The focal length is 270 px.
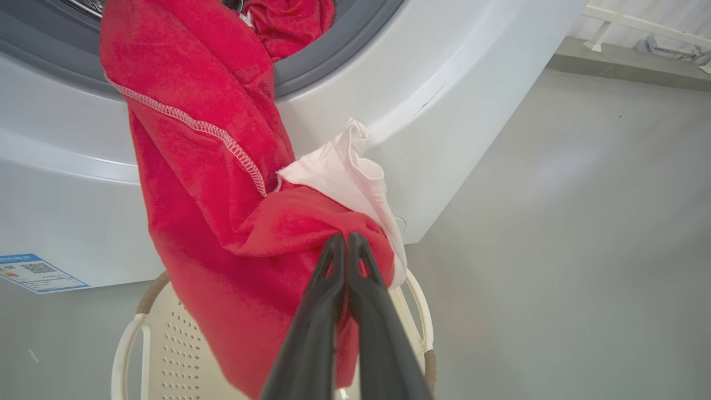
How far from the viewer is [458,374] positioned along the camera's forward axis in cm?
40.2

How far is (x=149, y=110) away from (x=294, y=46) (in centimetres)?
11.2

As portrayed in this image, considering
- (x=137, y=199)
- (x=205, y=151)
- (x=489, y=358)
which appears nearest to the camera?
(x=205, y=151)

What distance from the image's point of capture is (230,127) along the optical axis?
0.165m

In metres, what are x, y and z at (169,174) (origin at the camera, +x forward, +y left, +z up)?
(0.178, 0.123, 0.025)

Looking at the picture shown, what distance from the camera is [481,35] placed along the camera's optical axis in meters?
0.210

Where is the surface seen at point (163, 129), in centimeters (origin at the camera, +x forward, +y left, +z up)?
(16.4, 11.7, 5.1)

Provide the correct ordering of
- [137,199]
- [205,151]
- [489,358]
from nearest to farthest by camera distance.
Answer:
[205,151] → [137,199] → [489,358]

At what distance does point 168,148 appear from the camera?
16.5 centimetres

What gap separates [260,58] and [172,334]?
0.257 meters

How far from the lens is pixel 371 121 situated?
0.258 metres

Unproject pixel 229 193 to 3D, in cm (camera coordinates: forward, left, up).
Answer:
(16.5, 7.6, 1.2)

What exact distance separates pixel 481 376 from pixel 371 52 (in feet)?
1.514

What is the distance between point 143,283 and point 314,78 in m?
0.366

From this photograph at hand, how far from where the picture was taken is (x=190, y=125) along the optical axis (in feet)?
0.525

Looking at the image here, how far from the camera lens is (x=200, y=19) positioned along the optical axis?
0.579 ft

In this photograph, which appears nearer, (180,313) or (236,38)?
(236,38)

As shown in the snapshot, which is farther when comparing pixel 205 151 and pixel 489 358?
pixel 489 358

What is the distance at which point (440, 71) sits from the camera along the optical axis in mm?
233

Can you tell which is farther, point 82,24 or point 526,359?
point 526,359

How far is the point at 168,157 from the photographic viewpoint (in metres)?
0.165

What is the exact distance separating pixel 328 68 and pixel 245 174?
0.113 m

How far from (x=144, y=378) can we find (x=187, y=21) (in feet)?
0.888
